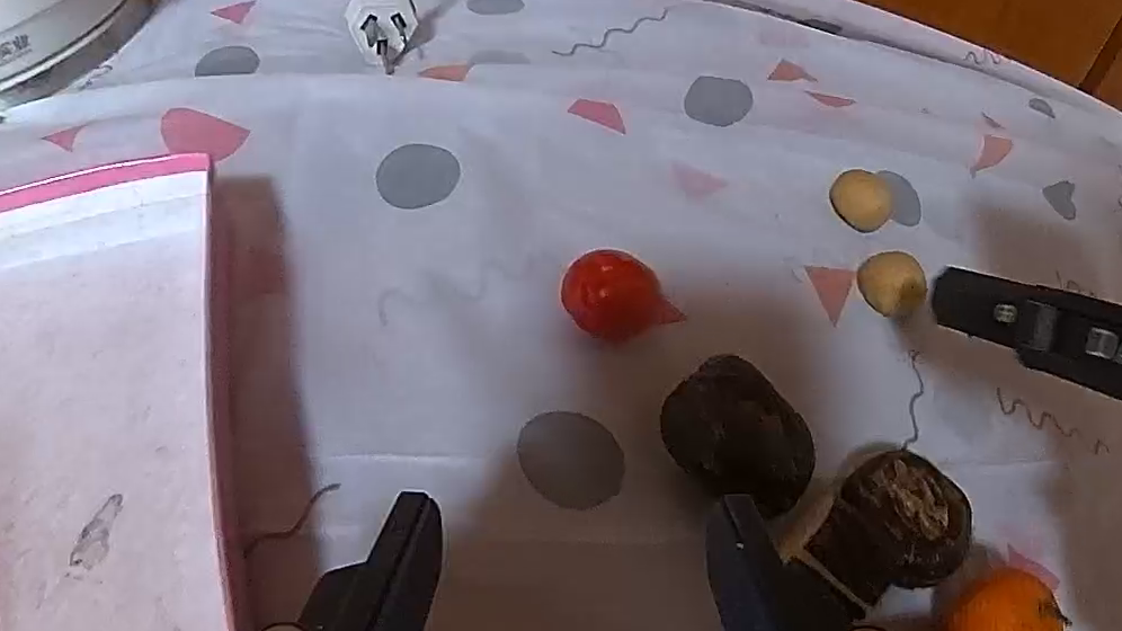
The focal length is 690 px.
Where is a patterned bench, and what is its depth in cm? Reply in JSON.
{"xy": [465, 82], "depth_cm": 26.8}
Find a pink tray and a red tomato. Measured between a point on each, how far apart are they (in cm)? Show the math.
Pink tray: pixel (15, 229), depth ≈ 18.2 cm
Red tomato: pixel (608, 293), depth ≈ 20.3 cm
Offset in the image plane ≈ 20.6 cm
Depth offset = 20.3 - 18.2 = 2.1 cm
Distance = sqrt(offset in the image plane^2 + depth offset^2) = sqrt(20.6^2 + 2.1^2) = 20.7 cm
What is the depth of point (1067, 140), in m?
0.395
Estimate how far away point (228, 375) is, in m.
0.178
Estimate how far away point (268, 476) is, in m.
0.167
